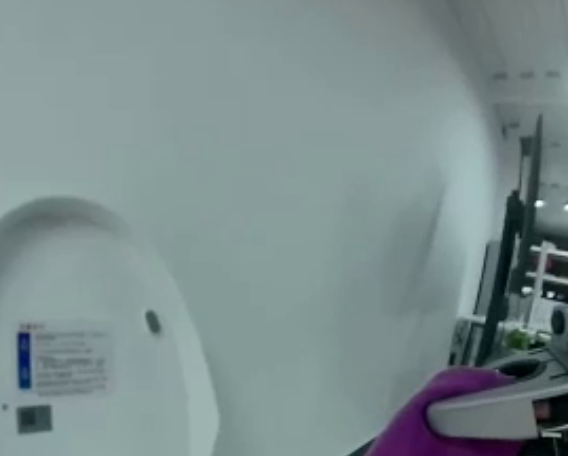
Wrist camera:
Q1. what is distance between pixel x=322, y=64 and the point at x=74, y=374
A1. 106.9 centimeters

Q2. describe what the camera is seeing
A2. A large smooth white surface fills most of the view, with a rounded recessed area holding a printed label at lower left, and a purple and grey object at lower right in front of a cluttered background.

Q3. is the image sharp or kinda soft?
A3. It's fairly soft and blurry, with the small label print unreadable.

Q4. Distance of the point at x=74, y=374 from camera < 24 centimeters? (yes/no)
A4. no

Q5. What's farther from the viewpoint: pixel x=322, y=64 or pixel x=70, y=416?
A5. pixel x=322, y=64

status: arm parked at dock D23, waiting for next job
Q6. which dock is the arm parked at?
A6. The arm is parked at dock D23.

